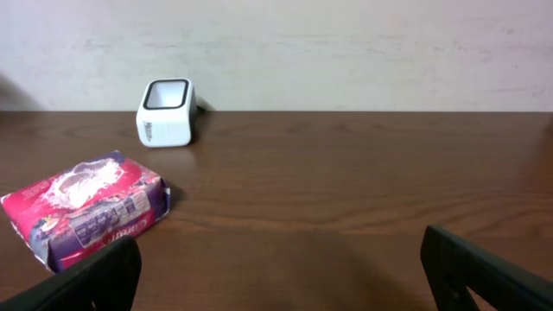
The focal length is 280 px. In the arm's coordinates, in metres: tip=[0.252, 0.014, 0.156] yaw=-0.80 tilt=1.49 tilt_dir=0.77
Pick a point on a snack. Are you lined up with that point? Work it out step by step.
Snack: at (98, 203)
Going straight down, the gripper lands: below the image
Offset right in the image ≈ -0.178 m
Offset up in the image ≈ 0.152 m
Image right, in the arm's axes = (cos(yaw), sin(yaw)) = (cos(-0.80), sin(-0.80)) = (0.697, -0.717)
Image up, in the arm's axes = (-sin(yaw), cos(yaw)) = (0.717, 0.697)
Move = offset right × image right + offset up × image up = -0.178 × (0.697, -0.717) + 0.152 × (0.717, 0.697) = (-0.015, 0.234) m
New position = tip + move = (0.252, 0.014) + (-0.015, 0.234) = (0.237, 0.248) m
Length of the move = √((-0.015)² + 0.234²) = 0.234 m
Lined up (within 0.02 m)? 0.234 ≥ 0.02, so no
